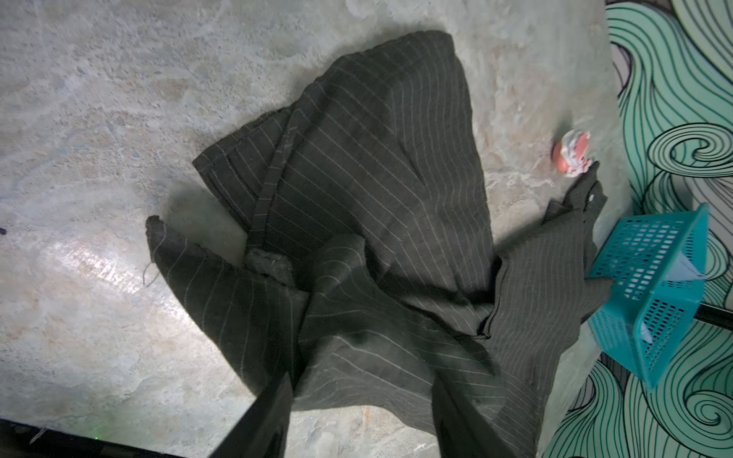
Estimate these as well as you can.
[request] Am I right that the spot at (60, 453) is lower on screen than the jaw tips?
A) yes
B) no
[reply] A
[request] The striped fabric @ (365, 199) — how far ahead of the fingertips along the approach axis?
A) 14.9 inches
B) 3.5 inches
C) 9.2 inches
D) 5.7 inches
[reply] D
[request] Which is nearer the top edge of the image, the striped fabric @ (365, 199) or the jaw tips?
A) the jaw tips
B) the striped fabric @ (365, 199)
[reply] B
